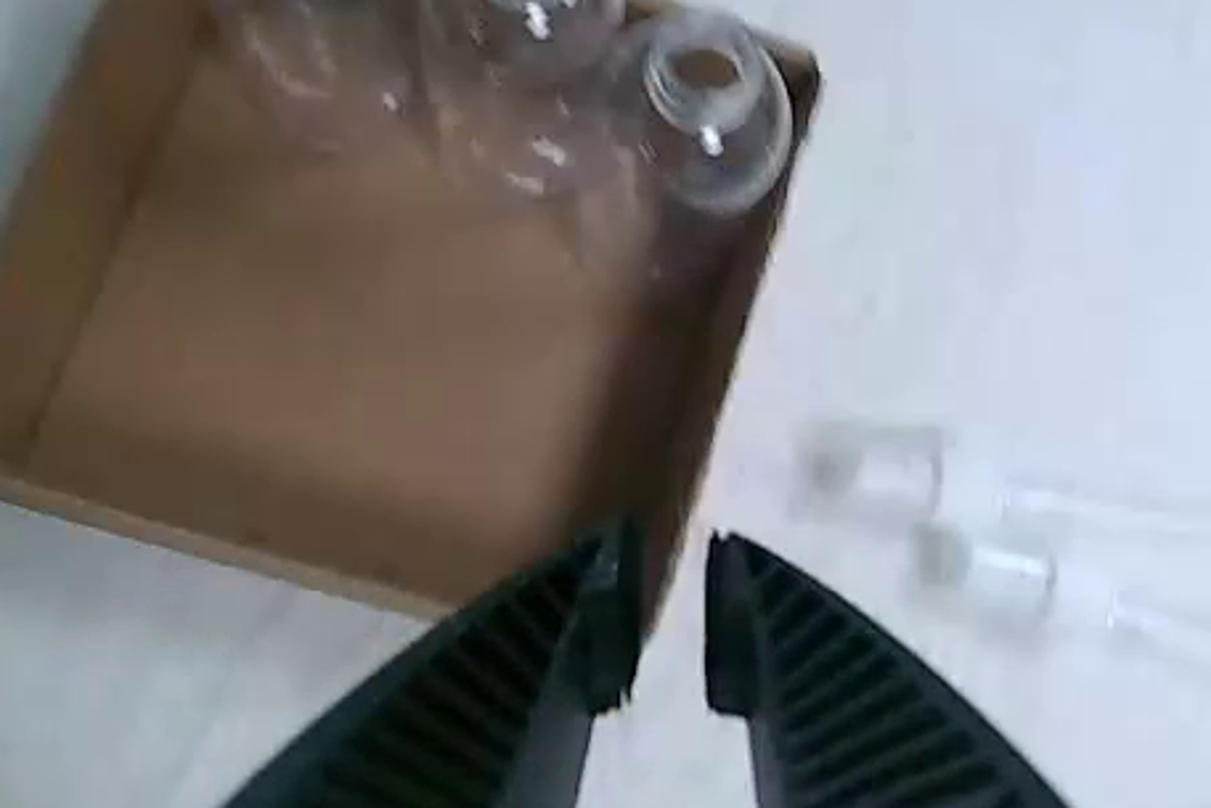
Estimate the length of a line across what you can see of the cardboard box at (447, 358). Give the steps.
True size ≈ 16.2 cm
Endpoints: (21, 185), (704, 462)
Size in pixels = √((704 − 21)² + (462 − 185)²) = 737 px
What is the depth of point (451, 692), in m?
0.101
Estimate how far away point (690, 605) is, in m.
0.307
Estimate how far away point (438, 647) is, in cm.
10.6
